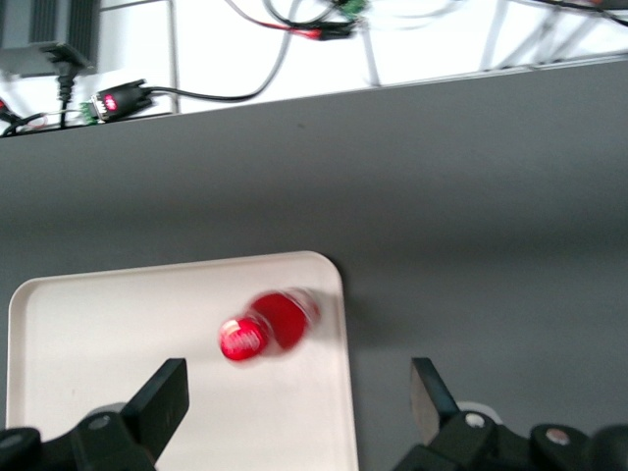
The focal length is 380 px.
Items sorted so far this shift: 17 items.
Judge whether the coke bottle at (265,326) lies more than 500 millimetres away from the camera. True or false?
False
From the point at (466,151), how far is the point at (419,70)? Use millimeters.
Approx. 156 millimetres
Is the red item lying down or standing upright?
Lying down
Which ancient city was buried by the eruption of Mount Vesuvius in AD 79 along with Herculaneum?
Pompeii
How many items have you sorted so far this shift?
17 items
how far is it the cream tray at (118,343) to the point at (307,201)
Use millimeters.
Approx. 268 millimetres
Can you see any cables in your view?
Yes, there are cables along the top of the view.
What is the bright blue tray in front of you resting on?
The tray is cream, not blue; it's on a grey surface.
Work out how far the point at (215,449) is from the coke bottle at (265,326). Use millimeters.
Approx. 222 millimetres
